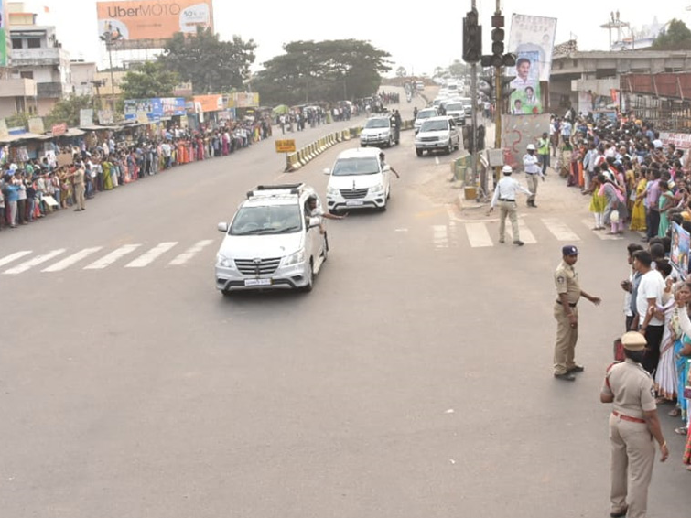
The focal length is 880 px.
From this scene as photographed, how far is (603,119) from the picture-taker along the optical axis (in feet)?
130

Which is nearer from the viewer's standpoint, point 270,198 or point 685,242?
point 685,242

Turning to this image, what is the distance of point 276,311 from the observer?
556 inches

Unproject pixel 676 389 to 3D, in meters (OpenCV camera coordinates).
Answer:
(3.46, 1.36, 9.17)

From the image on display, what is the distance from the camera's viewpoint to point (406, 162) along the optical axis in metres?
38.4

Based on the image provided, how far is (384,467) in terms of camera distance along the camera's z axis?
8049 mm

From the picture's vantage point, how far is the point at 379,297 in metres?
14.6

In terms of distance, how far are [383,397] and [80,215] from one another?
65.1 ft

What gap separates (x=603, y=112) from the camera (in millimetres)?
43054

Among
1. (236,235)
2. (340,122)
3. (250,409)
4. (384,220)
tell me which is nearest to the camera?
(250,409)

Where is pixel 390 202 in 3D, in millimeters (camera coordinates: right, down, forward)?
(1355, -1703, 26436)

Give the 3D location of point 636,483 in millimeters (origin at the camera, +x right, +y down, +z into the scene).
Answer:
(2173, 1674, 6583)

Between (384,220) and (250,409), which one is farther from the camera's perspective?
(384,220)

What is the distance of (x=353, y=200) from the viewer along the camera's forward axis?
23941 millimetres

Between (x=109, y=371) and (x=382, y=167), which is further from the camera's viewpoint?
(x=382, y=167)

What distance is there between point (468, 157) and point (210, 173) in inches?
580

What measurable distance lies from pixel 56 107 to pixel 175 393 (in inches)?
2328

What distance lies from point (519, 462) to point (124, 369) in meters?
5.56

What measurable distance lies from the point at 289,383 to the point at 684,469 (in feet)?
15.1

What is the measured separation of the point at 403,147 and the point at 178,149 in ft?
38.6

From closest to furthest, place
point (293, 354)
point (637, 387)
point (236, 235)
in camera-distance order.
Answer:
point (637, 387) → point (293, 354) → point (236, 235)

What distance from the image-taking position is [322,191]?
100ft

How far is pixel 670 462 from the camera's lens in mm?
7959
